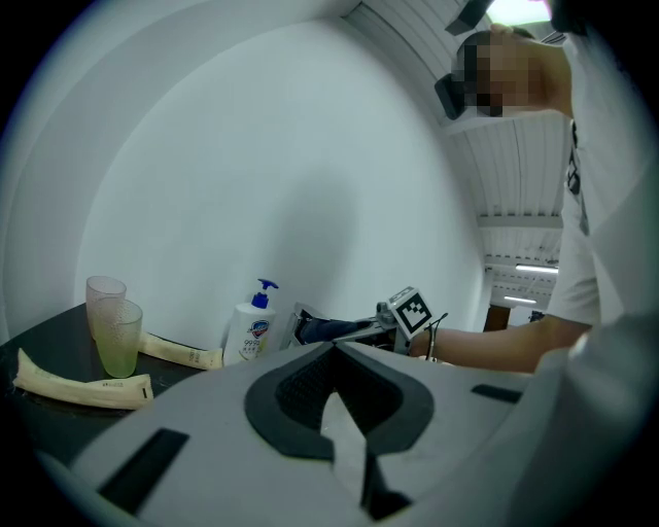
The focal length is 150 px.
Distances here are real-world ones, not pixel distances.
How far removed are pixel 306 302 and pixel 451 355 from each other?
358 millimetres

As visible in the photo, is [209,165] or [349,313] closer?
[209,165]

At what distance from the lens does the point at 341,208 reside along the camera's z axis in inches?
17.58

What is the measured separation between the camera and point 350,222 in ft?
1.532

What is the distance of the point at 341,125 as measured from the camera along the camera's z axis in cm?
42.5

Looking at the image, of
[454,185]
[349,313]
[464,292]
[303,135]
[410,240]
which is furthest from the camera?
[464,292]

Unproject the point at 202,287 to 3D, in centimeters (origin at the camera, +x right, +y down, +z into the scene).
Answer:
(-27.4, 5.2, 27.7)

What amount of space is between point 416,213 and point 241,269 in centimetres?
74.7

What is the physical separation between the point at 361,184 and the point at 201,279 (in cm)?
52.7

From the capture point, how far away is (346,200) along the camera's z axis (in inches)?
17.87

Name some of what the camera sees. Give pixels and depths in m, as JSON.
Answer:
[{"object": "cloth", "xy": [333, 330], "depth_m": 0.265}]

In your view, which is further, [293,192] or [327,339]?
[293,192]

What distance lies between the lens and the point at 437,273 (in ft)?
2.742

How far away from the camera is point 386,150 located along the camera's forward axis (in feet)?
1.802

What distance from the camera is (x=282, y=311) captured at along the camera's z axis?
37.8 centimetres

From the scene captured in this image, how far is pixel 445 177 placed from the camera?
905 mm

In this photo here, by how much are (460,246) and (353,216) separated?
124.5 cm

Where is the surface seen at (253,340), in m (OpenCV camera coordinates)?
(-0.149, 0.150, 0.268)
